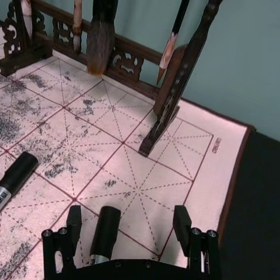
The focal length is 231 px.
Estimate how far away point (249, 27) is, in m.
0.298
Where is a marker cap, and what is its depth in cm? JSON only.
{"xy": [105, 226], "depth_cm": 20.6}
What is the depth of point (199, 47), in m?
0.225
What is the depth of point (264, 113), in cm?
35.2
